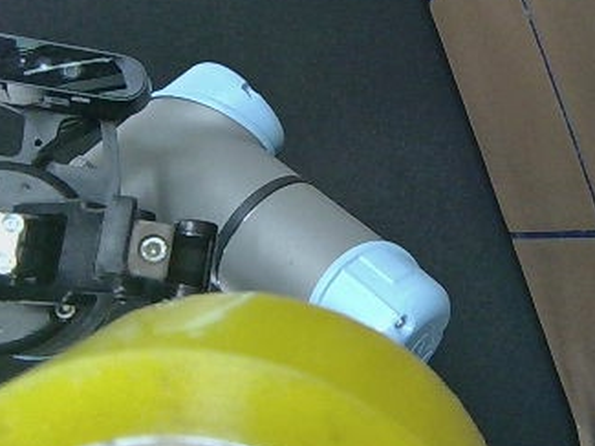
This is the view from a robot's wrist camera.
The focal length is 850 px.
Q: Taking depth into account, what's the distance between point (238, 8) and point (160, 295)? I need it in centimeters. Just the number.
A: 106
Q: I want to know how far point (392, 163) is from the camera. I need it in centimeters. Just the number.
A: 134
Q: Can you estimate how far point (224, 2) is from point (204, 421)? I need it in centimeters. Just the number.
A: 129
